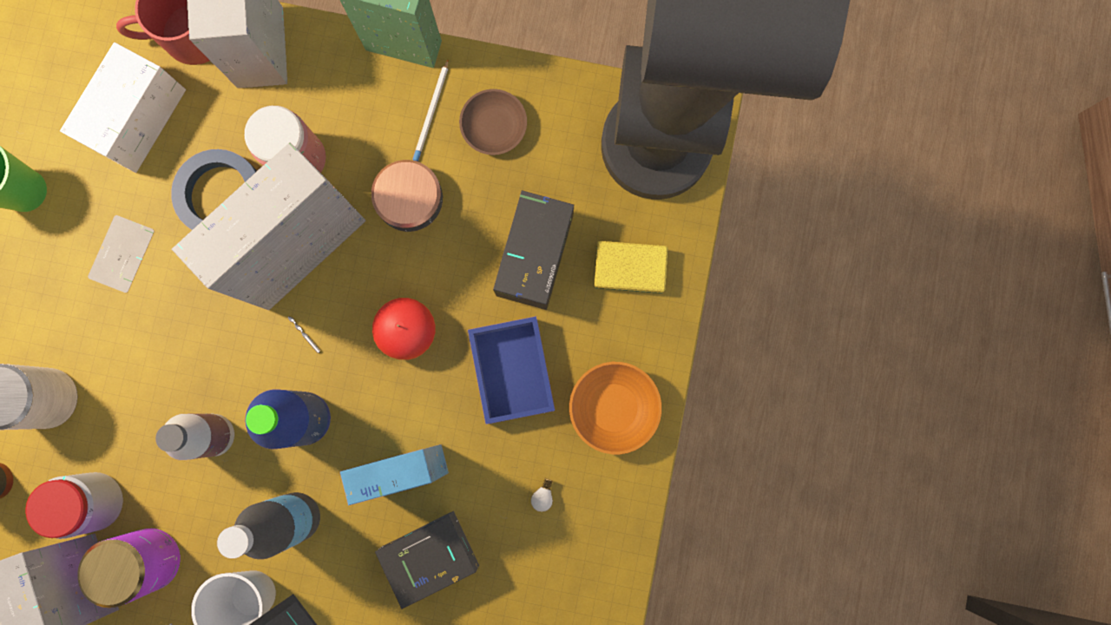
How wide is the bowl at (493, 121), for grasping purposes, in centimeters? 8.4
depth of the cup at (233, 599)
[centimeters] 115.8
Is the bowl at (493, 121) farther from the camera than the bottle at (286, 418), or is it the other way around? bowl
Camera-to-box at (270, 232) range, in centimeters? 99.5
